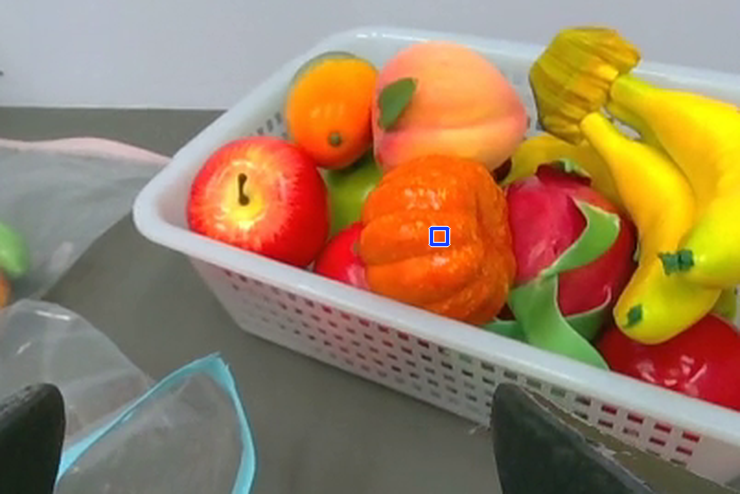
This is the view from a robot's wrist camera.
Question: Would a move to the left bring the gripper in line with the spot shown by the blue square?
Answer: No.

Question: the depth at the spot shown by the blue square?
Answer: I'd say 301 mm.

